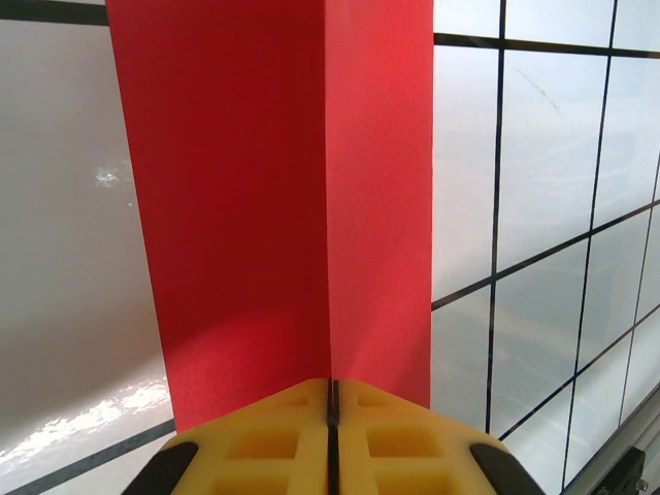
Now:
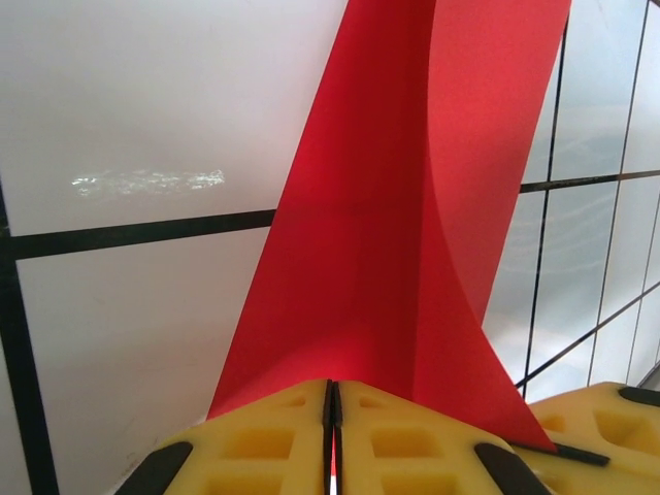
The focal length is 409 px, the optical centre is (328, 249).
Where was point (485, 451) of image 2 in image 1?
on the gripper
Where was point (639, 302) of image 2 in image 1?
[631, 335]
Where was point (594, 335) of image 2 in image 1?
[572, 382]
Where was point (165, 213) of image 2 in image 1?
[69, 456]
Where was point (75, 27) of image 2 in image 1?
out of view
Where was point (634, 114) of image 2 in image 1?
[604, 168]
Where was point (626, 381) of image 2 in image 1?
[623, 407]
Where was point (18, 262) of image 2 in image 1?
out of view
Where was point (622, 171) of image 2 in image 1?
[593, 226]
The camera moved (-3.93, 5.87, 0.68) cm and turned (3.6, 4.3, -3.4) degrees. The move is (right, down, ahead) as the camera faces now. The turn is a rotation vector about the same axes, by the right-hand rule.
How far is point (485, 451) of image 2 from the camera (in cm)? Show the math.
In image 1: it moves with the camera, so can't triangulate
Estimated depth ≈ 6.1 cm
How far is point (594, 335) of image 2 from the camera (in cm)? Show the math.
In image 1: (572, 382)
Lens distortion: small
Without the rotation = (572, 382) rotated by (-3.6, -4.3, 3.4) degrees = (528, 418)
Shift in y = 418 − 335 = 83 px
Pixels from centre = 418 − 249 = 169 px
Depth = (focal length × move down − pixels from centre × move ahead) / shift = (409 × 5.87 − 169 × 0.68) / 83 = (2400.83 − 114.92) / 83 = 2285.91 / 83 = 27.5 cm
